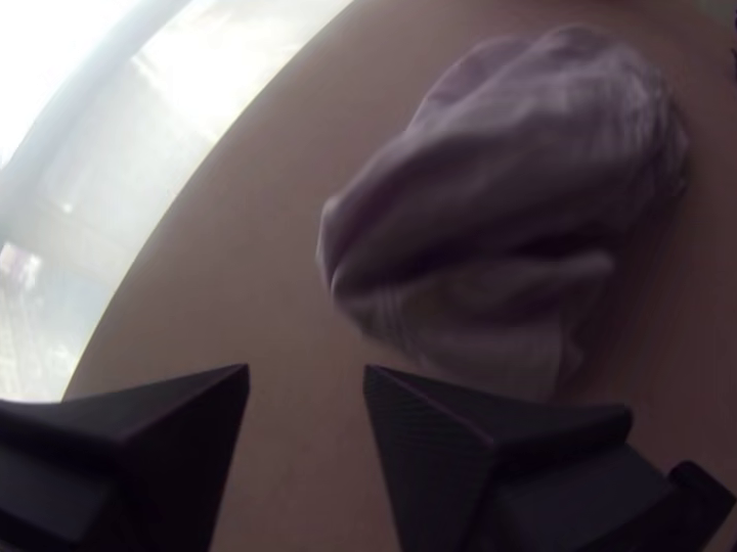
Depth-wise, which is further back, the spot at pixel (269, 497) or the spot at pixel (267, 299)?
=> spot at pixel (267, 299)
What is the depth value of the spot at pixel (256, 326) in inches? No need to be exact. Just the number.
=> 12
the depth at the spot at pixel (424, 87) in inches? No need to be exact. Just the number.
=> 14
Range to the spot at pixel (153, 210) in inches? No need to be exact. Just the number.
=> 18
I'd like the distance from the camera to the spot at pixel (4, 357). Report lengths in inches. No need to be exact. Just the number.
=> 13
